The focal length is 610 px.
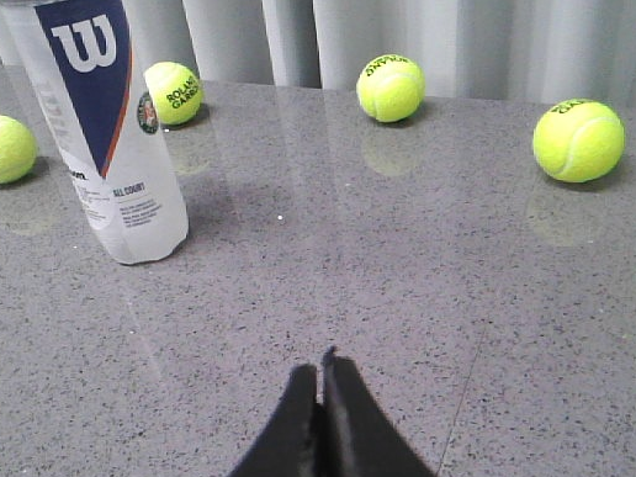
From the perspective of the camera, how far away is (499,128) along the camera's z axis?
602mm

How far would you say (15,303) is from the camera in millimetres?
458

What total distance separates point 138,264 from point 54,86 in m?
0.155

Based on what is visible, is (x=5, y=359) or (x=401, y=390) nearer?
(x=401, y=390)

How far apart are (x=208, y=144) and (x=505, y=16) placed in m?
0.336

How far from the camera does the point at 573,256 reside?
17.12 inches

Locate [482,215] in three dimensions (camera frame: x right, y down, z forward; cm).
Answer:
(13.2, -1.9, 48.8)

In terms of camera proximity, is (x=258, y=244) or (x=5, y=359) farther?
(x=258, y=244)

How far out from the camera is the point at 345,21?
67.7cm

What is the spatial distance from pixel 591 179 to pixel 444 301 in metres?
0.184

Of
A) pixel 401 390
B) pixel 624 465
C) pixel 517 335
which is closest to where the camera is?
pixel 624 465

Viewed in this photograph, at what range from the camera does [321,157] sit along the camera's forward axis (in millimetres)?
595

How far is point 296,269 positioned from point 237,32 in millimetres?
415

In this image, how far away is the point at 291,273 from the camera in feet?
1.487

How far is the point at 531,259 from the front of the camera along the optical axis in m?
0.437

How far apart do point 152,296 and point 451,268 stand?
220 millimetres

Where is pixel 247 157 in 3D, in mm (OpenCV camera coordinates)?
(-72, -82, 612)

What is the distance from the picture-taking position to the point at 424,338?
38.5 centimetres

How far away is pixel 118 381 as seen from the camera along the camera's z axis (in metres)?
0.383

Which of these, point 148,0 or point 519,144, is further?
point 148,0

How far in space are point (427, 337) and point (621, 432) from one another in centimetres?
11.7

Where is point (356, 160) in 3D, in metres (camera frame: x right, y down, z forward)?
(0.037, -0.074, 0.580)

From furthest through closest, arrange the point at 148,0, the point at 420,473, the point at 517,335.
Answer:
the point at 148,0 → the point at 517,335 → the point at 420,473
